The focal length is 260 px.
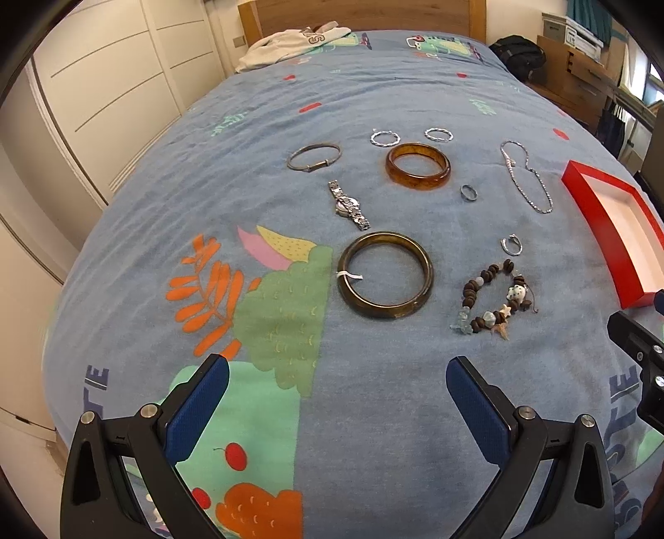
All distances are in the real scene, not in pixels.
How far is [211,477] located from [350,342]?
15.3cm

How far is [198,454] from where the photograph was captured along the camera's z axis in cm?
14.3

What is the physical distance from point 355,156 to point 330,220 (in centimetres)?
10.9

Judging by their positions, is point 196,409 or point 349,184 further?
point 349,184

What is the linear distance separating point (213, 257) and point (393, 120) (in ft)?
1.048

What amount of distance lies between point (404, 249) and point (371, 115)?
27.6 cm

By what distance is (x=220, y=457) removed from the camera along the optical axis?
14.1 cm

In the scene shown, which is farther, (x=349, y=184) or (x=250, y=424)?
(x=349, y=184)

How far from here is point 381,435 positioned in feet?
0.458

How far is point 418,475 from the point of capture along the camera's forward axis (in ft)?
0.397

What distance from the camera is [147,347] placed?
194mm

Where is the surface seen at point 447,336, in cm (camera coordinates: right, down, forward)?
(7.9, 3.8, 16.8)

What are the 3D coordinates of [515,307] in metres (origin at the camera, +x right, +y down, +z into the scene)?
(0.142, 0.020, 0.167)

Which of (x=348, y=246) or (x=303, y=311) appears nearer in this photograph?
(x=303, y=311)

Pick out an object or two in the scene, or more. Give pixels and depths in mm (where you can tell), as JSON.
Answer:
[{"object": "chain necklace", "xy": [526, 176]}, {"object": "thin silver bangle", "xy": [313, 156]}, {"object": "watch", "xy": [348, 204], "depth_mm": 242}, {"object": "dark olive bangle", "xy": [386, 274]}, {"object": "amber bangle", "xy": [418, 166]}, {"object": "beaded bracelet", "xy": [494, 300]}]

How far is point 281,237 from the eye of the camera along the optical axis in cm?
23.1

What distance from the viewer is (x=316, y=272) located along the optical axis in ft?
0.680

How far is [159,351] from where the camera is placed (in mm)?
191
